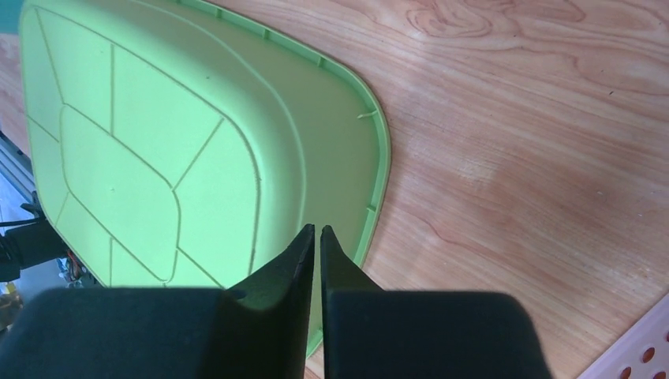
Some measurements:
[request] How far must I translate sideways so my jaws align with the green container located at (x=210, y=144)? Reply in plain English.
[reply] Around 0.059 metres left.
[request] Robot self-check: advance 0.1 metres in gripper direction; still short of the green container located at (x=210, y=144)?
[reply] Nope.
[request] how far is the pink basket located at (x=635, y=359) off the gripper centerline, left or right? Reply in plain English.
[reply] From here, 0.148 metres right.
[request] depth of the pink basket
Reply in plain English.
[reply] 0.158 metres.
